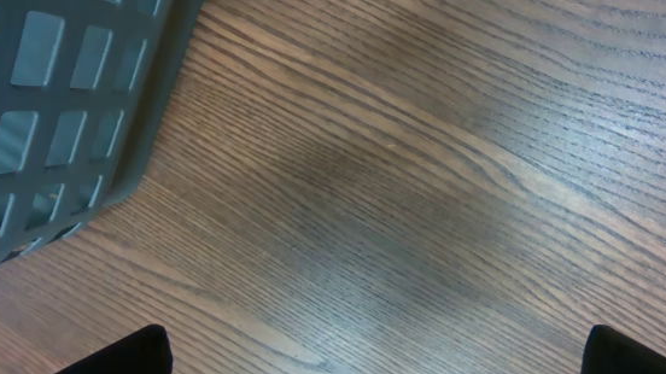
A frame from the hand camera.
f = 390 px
**Say whether the arm needs to shift left or right to align with the grey plastic basket at (83, 127).**
left

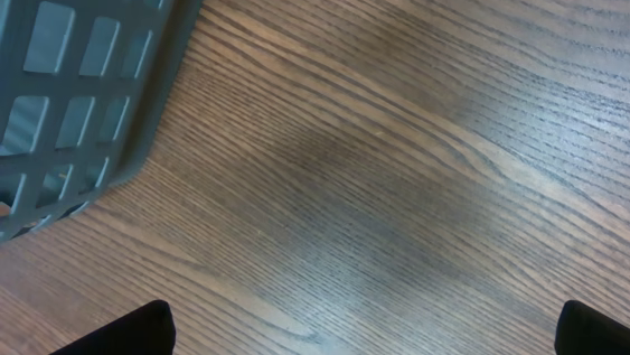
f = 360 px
**Say whether the arm needs to shift left or right to align with the grey plastic basket at (93, 41).**
left

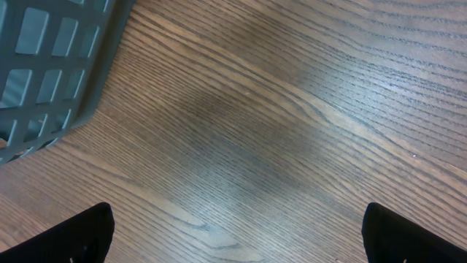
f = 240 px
**Say whether the arm needs to shift left or right to align with the grey plastic basket at (75, 44).**
left

